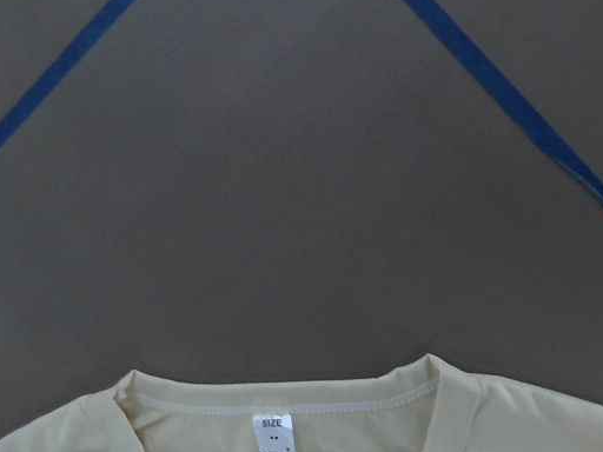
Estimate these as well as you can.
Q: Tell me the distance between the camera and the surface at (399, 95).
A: 25.8 centimeters
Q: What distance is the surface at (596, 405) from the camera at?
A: 24.5 centimeters
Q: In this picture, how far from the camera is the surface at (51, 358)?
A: 29.2 centimeters
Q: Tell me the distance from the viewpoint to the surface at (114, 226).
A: 28.4 centimeters
